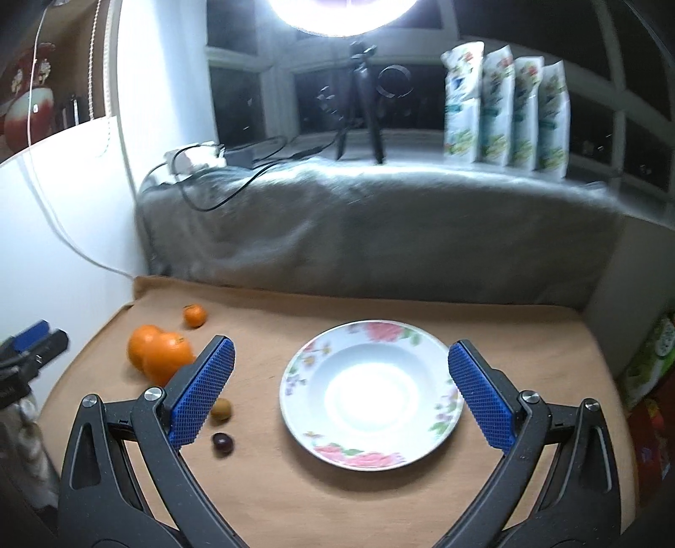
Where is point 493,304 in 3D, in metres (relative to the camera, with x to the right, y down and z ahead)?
(0.219, 0.054, 0.322)

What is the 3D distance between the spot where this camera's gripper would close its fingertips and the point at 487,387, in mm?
76

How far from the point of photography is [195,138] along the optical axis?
21.10 inches

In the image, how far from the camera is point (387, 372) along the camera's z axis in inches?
10.61

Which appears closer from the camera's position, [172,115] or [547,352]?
[547,352]

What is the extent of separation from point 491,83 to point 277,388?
585 mm

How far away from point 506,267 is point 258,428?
1.154 feet

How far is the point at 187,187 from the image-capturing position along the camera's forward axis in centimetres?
36.6

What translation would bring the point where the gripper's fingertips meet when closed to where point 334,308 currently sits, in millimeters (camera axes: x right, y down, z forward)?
(-8, 23, 231)

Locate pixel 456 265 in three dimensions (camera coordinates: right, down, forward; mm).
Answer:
(148, -1, 307)

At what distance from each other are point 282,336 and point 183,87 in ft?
2.081

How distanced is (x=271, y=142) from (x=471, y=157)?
0.837 meters

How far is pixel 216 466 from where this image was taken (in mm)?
179

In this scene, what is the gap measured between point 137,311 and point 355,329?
0.428 meters

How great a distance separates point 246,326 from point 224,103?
0.768m

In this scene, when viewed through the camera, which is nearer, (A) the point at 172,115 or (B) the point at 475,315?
(B) the point at 475,315

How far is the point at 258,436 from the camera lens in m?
0.215

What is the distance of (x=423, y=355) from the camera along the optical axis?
266 mm

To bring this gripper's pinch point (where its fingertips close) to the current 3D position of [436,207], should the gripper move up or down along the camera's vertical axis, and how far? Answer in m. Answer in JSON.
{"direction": "up", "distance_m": 0.103}

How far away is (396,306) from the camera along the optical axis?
34.6 centimetres

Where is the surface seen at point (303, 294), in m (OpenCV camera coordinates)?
(-0.052, 0.040, 0.375)

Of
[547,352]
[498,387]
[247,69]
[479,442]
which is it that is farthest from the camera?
[247,69]

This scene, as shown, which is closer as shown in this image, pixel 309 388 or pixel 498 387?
pixel 498 387

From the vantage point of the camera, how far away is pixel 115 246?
0.373m

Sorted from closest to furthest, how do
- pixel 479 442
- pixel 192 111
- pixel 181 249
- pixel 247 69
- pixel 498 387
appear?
pixel 498 387
pixel 479 442
pixel 181 249
pixel 192 111
pixel 247 69

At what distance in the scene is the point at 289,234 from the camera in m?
0.330

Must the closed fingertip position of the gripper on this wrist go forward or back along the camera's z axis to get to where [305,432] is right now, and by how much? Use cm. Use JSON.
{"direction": "forward", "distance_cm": 6.9}
